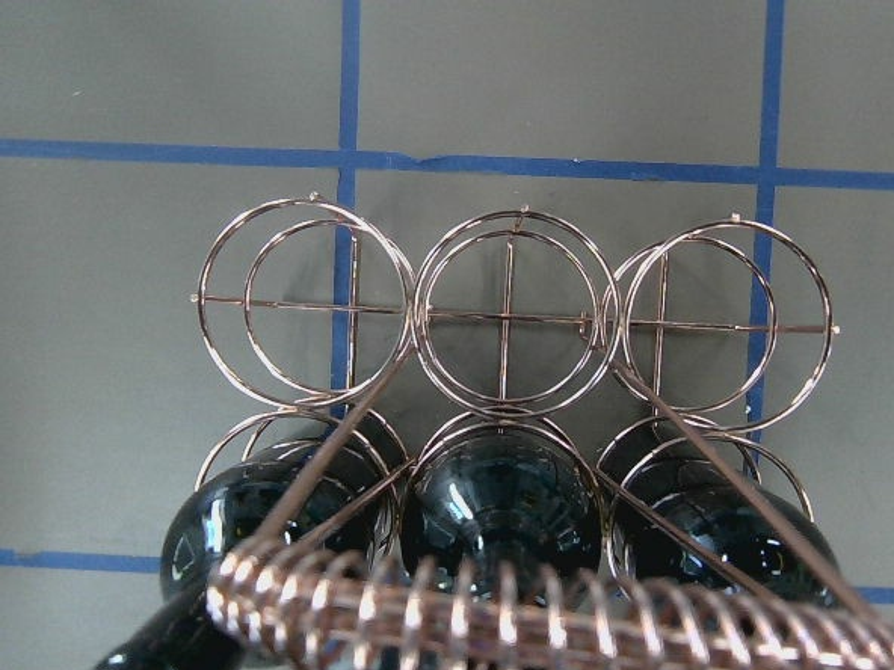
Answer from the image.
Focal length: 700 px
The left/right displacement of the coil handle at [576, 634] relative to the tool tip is 3 millimeters right.
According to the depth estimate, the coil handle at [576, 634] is 115 millimeters from the camera.
